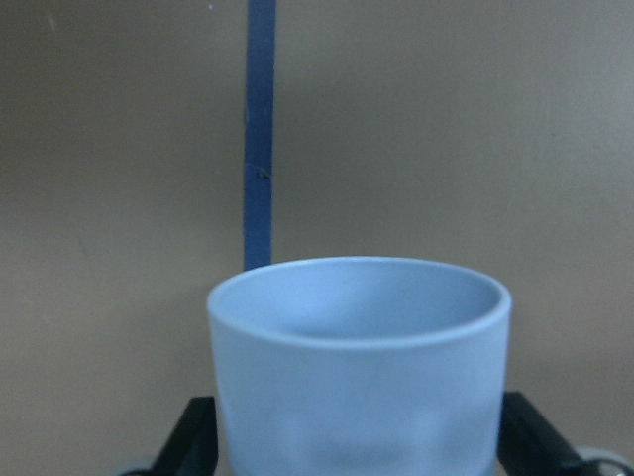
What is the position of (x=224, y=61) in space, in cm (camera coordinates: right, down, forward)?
(-3.4, -6.4, 16.5)

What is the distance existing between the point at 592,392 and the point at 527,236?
0.07 metres

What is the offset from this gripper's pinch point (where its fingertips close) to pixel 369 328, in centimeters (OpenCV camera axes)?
(0.7, -2.5, 0.8)

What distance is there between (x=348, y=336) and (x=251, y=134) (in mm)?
82

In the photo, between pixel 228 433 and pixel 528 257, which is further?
pixel 528 257

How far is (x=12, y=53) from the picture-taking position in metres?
0.16

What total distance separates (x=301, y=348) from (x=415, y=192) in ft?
0.23

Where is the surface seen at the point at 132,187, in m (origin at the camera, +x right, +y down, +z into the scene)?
(-0.068, -0.019, 0.167)

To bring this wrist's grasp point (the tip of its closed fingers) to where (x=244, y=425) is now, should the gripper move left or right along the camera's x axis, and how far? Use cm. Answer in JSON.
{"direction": "left", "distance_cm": 3.5}

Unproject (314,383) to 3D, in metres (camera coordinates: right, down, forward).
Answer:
(-0.001, 0.042, 0.134)

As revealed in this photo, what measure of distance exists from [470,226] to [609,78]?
0.07 meters

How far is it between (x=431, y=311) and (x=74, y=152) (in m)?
0.14

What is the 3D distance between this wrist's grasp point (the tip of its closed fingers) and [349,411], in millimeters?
31

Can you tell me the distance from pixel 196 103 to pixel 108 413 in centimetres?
11.9

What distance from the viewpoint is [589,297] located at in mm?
172

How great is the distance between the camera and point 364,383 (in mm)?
135

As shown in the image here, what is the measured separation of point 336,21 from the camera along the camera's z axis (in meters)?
0.17

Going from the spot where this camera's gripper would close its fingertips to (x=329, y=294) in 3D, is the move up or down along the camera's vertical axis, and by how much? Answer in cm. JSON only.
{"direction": "up", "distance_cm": 3.8}

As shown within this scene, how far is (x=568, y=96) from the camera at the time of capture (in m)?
0.17

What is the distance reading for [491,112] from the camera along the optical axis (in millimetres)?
168

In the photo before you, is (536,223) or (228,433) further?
(536,223)

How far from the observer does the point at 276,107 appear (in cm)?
16.7

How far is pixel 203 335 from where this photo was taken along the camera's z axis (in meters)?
0.17

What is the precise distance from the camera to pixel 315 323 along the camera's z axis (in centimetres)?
16.8
